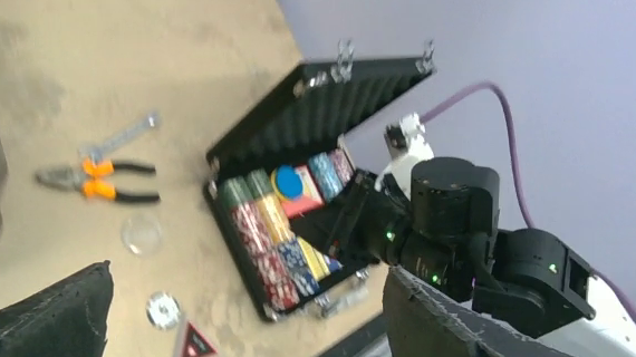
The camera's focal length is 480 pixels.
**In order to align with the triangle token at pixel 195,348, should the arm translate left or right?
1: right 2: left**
2

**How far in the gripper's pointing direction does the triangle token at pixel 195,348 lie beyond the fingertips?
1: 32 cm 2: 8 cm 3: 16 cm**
3

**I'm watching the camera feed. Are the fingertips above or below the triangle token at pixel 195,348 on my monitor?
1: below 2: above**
2

